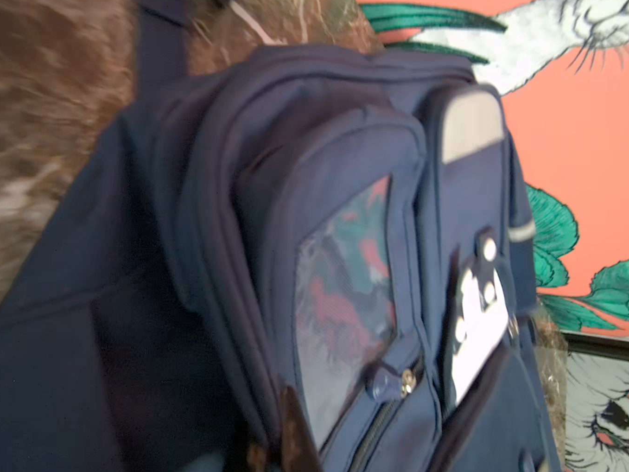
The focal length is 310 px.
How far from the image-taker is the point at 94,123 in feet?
0.37

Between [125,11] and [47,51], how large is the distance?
0.04 m

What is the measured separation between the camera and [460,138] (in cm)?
18.1

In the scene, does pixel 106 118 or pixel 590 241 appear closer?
pixel 106 118

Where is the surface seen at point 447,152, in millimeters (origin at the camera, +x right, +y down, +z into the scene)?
(65, -40, 167)

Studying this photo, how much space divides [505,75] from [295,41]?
21.9 cm

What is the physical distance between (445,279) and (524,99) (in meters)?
0.24

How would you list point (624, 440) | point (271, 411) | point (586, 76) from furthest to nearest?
point (624, 440)
point (586, 76)
point (271, 411)

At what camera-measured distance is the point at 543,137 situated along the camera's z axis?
0.36m

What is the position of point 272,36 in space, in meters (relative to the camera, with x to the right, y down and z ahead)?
(-0.026, -0.111, 0.181)

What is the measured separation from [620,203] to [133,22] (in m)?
0.51

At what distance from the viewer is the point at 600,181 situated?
1.275 ft

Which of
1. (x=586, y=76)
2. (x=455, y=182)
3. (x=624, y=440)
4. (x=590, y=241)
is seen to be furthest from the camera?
(x=624, y=440)

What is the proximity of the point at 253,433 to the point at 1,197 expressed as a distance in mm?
108

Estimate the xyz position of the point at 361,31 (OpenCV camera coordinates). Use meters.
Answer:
(0.035, -0.151, 0.249)

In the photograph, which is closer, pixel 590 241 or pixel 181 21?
pixel 181 21

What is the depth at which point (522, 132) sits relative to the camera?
0.36 metres

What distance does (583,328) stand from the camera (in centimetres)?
70.7

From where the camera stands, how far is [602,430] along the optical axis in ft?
2.19

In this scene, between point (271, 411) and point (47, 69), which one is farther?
point (47, 69)

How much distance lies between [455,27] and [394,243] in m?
0.23

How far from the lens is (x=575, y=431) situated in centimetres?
68.4

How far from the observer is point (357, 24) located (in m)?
0.24
